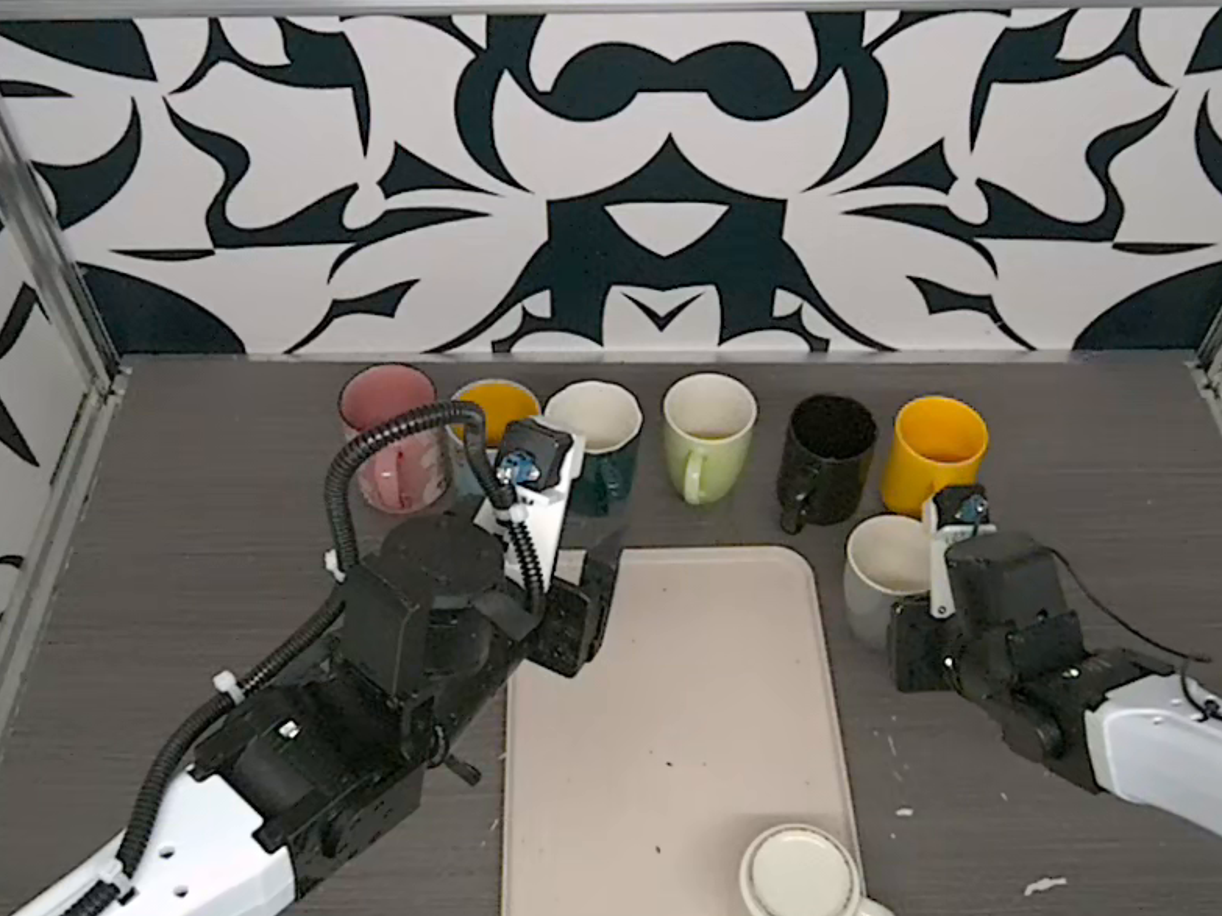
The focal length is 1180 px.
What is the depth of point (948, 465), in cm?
103.4
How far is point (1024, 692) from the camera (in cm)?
69.7
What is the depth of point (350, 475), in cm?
48.5
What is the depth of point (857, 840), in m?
0.894
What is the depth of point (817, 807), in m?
0.912
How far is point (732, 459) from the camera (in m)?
1.052
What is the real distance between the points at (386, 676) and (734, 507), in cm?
62.5
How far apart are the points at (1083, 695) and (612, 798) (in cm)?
39.6
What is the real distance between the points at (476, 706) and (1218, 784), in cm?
36.4
